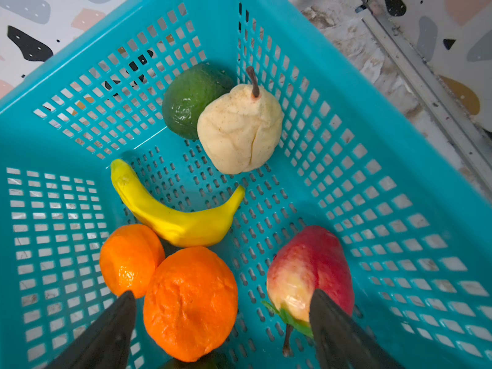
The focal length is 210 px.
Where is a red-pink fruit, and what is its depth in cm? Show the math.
Location: (309, 268)
Opposite edges: (266, 288), (348, 265)
Apparent size = sqrt((348 - 266)^2 + (288 - 265)^2) = 85 px
Real size: about 6.1 cm
Depth = focal length * real size / apparent size = 210 * 6.1 / 85 = 15.1 cm
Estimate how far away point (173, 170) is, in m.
0.24
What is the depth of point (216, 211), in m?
0.19
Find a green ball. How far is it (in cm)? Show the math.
Location: (191, 99)
Opposite edges: (171, 130), (215, 65)
Apparent size = sqrt((215 - 171)^2 + (130 - 65)^2) = 78 px
Real size: about 7.4 cm
Depth = focal length * real size / apparent size = 210 * 7.4 / 78 = 19.9 cm
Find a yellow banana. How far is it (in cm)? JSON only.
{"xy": [176, 220], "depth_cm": 18.7}
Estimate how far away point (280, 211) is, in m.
0.20
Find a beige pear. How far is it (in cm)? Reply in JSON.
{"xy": [239, 131], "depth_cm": 14.9}
